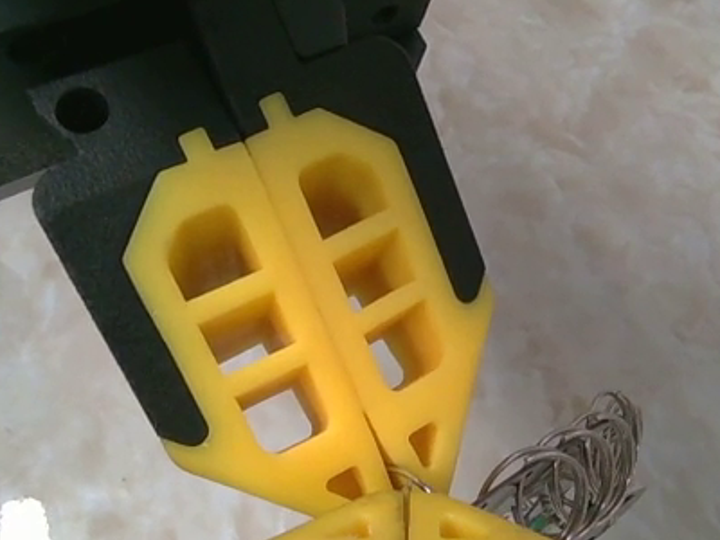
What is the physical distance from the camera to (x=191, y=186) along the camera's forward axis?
0.09m

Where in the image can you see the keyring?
[567, 476]

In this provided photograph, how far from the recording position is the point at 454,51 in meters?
0.47

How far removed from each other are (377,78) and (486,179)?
1.058 ft

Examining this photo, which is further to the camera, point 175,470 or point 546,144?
point 546,144

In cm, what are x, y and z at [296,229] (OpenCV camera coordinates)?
(-0.8, -0.5, 9.4)

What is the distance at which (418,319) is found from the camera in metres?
0.10

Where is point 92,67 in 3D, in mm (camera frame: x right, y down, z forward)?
(-33, -25, 90)

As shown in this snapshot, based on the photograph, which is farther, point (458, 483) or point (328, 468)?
point (458, 483)

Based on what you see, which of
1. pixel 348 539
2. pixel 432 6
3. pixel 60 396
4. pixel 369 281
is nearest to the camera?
pixel 348 539

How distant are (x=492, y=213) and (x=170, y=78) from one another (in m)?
0.32

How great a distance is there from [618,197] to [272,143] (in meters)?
0.35

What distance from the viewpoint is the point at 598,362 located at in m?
0.34

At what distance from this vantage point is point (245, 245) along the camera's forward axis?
0.310ft

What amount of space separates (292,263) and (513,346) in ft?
0.89

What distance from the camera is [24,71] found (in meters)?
0.09

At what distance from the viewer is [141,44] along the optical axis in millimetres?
96

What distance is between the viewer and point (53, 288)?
36.9cm
